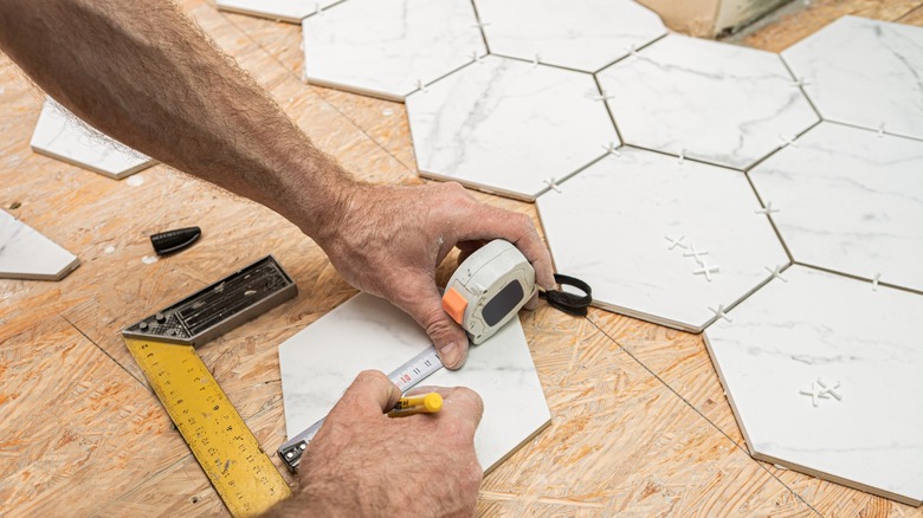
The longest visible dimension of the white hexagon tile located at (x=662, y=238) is 190 mm.
